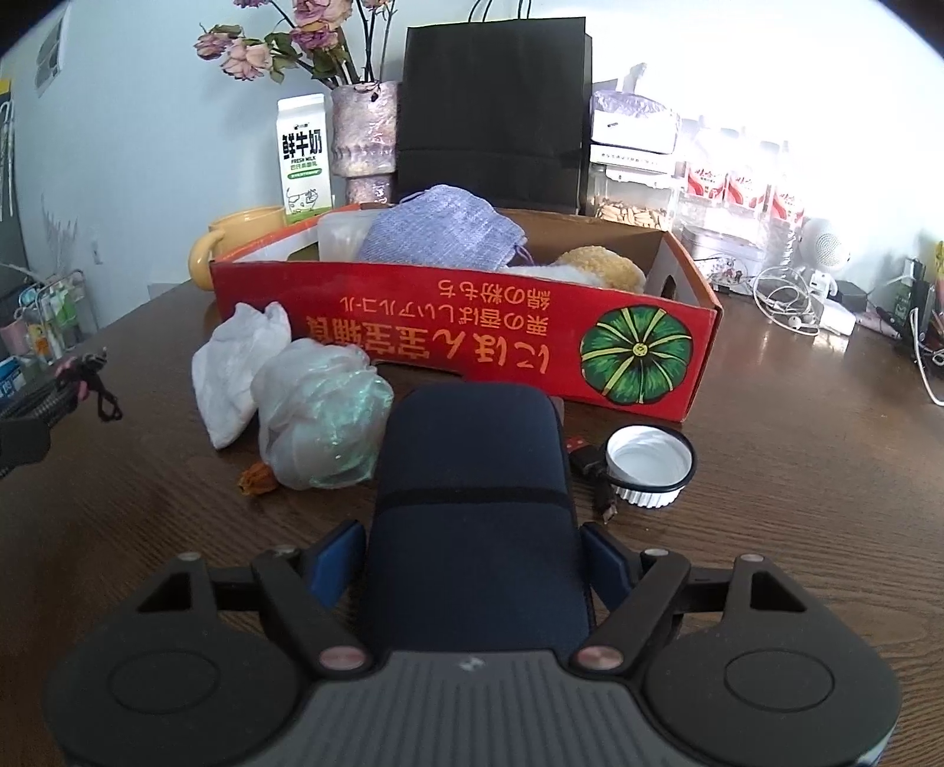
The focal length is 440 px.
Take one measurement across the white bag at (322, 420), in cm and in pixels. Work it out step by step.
Real size ≈ 6.3 cm
Edge pixels: (320, 344), (325, 488)
Size in pixels = sqrt((325 - 320)^2 + (488 - 344)^2) = 144 px
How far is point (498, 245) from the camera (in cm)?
30.9
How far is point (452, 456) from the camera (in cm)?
14.1
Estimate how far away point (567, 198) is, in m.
0.49
